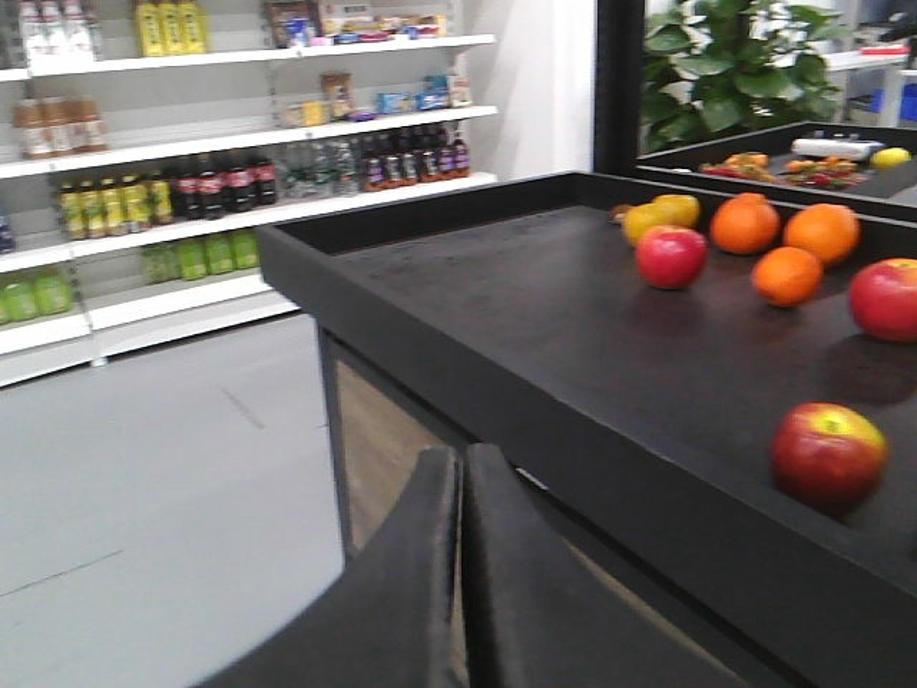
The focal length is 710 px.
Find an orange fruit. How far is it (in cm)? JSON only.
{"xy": [788, 273], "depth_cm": 88.5}
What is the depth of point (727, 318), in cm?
89.4
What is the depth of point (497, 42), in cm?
325.0
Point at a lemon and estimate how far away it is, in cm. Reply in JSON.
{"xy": [886, 158], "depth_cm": 157.5}
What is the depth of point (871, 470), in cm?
48.6
